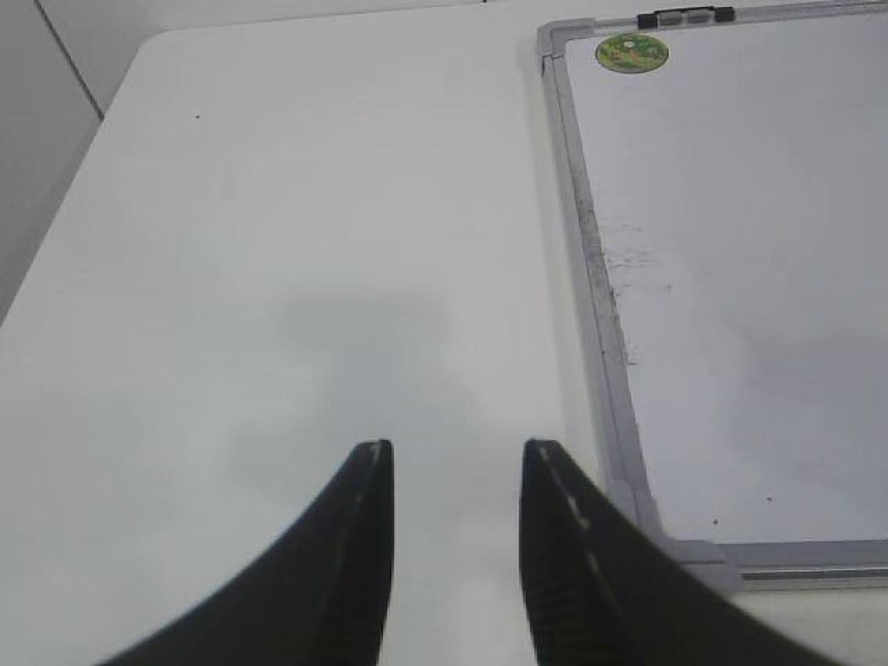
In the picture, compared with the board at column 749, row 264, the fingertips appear lower.
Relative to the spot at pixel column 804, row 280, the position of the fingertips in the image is lower.
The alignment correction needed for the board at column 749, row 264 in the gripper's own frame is 17.4 cm right and 4.3 cm down.
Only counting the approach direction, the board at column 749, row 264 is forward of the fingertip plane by 28.6 cm.
